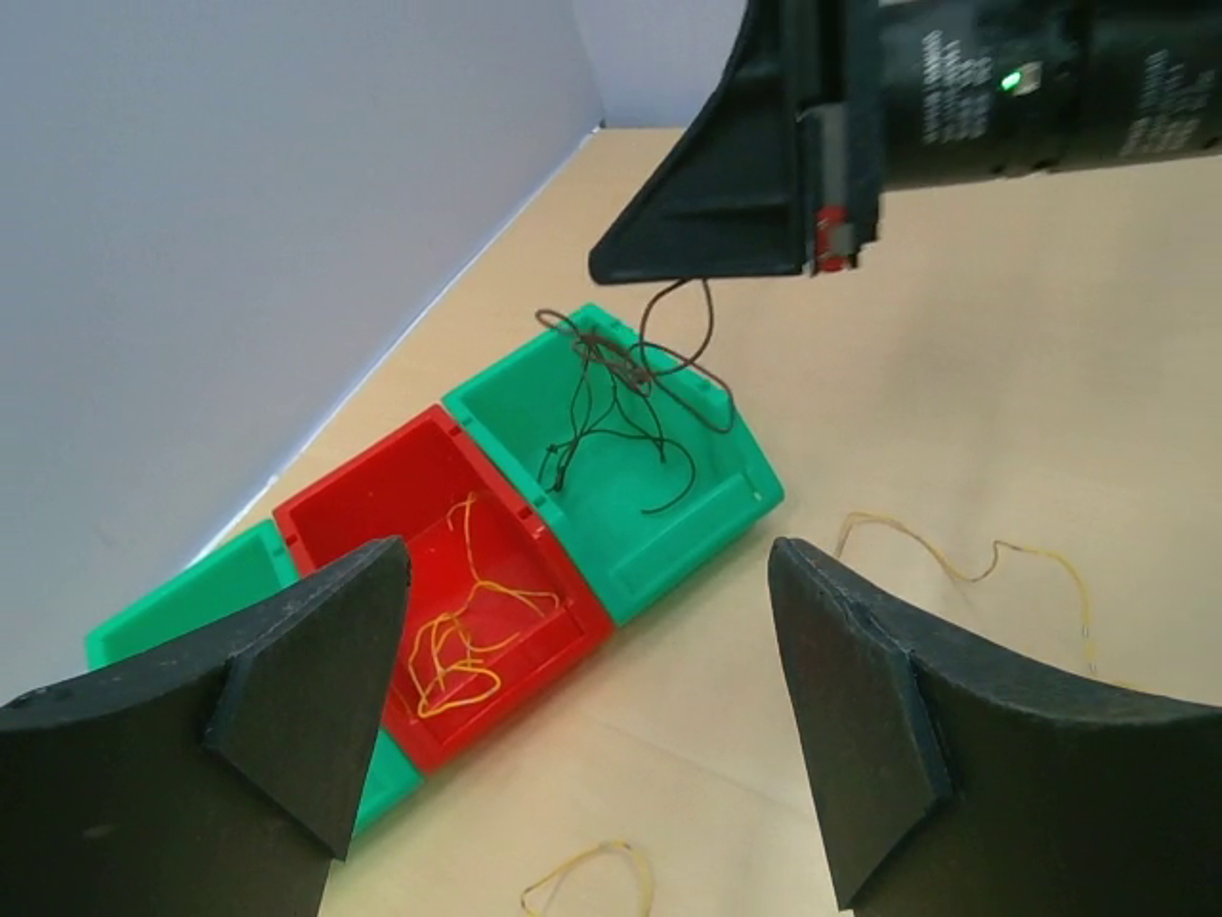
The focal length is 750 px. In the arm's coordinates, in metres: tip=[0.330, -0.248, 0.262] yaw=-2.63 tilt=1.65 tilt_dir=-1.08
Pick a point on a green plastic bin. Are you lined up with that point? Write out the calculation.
Green plastic bin: at (634, 554)
Going straight down, the gripper lands at: (769, 888)
Offset right in the image ≈ -0.043 m
Offset up in the image ≈ 0.150 m
Image right, in the arm's axes = (cos(yaw), sin(yaw)) = (cos(-2.63), sin(-2.63)) = (-0.872, -0.490)
Image up, in the arm's axes = (-sin(yaw), cos(yaw)) = (0.490, -0.872)
Move = offset right × image right + offset up × image up = -0.043 × (-0.872, -0.490) + 0.150 × (0.490, -0.872) = (0.111, -0.110) m
New position = tip + move = (0.330, -0.248) + (0.111, -0.110) = (0.441, -0.358) m
Distance to move = √(0.111² + (-0.110)²) = 0.156 m
Lined up (within 0.02 m)? 0.156 ≥ 0.02, so no
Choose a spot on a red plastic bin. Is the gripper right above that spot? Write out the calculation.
Red plastic bin: at (422, 486)
Going straight down, the gripper lands at: (769, 888)
Offset right in the image ≈ -0.184 m
Offset up in the image ≈ 0.236 m
Image right, in the arm's axes = (cos(yaw), sin(yaw)) = (cos(-2.63), sin(-2.63)) = (-0.872, -0.490)
Image up, in the arm's axes = (-sin(yaw), cos(yaw)) = (0.490, -0.872)
Move = offset right × image right + offset up × image up = -0.184 × (-0.872, -0.490) + 0.236 × (0.490, -0.872) = (0.276, -0.116) m
New position = tip + move = (0.330, -0.248) + (0.276, -0.116) = (0.606, -0.364) m
Distance to move = √(0.276² + (-0.116)²) = 0.299 m
Lined up (within 0.02 m)? 0.299 ≥ 0.02, so no
